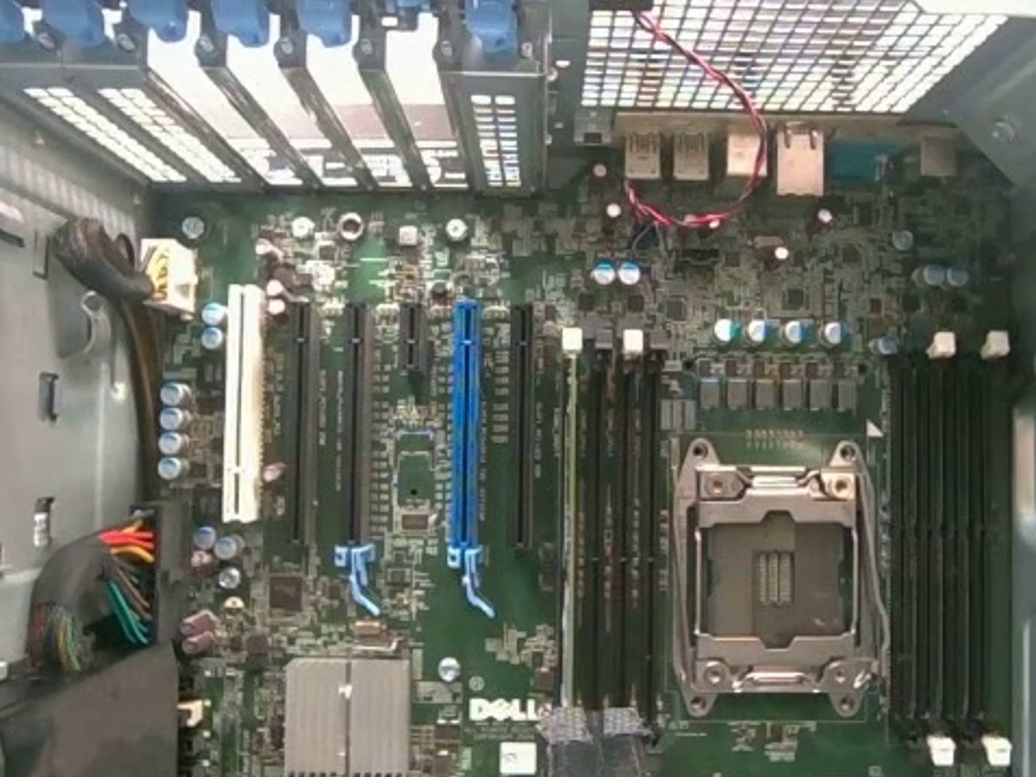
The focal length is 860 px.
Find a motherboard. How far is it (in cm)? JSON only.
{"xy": [544, 472], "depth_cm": 32.4}
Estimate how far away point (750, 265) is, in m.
0.328
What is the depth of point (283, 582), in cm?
32.0
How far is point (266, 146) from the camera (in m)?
0.281
